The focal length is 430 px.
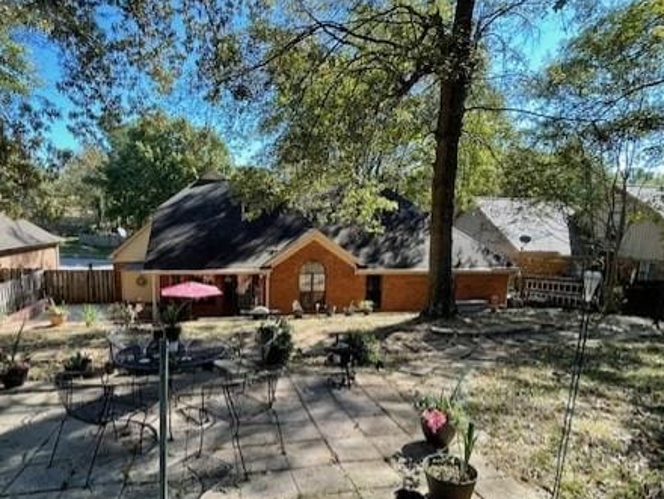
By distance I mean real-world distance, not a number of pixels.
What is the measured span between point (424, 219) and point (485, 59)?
9.51m

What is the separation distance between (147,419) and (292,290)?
39.1 ft

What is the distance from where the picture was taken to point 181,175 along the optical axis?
113ft

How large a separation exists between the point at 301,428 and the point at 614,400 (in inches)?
182

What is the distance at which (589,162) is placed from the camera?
12.5 m

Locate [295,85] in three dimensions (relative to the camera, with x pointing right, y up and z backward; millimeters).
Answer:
(-846, 3507, -9487)

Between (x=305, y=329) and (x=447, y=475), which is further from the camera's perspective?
(x=305, y=329)

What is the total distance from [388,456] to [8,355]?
24.4 ft

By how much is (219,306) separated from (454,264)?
9894 mm

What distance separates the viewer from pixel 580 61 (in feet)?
37.8

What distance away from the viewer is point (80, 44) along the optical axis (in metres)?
6.44

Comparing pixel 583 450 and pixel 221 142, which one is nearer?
pixel 583 450

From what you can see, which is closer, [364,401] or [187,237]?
[364,401]

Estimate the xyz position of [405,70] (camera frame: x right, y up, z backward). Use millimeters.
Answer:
(1613, 4080, -10407)

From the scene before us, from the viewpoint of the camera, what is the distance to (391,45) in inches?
370

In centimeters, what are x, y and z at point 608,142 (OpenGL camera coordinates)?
(678, 260, -1165)

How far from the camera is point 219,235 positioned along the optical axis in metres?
17.6

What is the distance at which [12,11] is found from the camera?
5.66 m

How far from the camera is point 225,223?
18.2 meters

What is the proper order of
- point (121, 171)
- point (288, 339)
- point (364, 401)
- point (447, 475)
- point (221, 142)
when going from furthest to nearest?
point (121, 171) > point (221, 142) > point (288, 339) > point (364, 401) > point (447, 475)

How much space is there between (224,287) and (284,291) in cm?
245

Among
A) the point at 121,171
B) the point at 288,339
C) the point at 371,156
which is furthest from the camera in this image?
the point at 121,171

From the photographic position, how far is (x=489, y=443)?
4.88m
